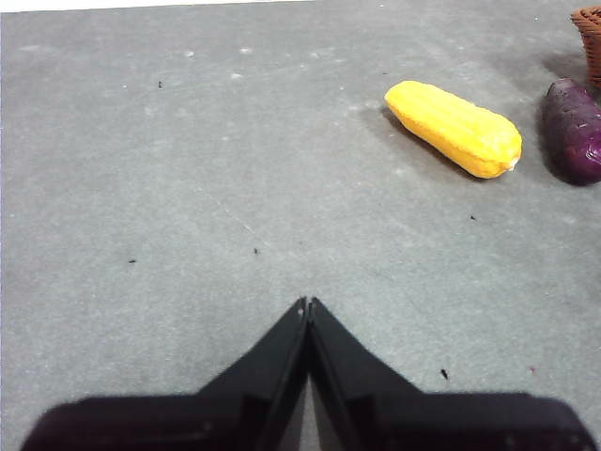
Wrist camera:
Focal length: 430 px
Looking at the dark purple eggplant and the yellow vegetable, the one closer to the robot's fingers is the yellow vegetable.
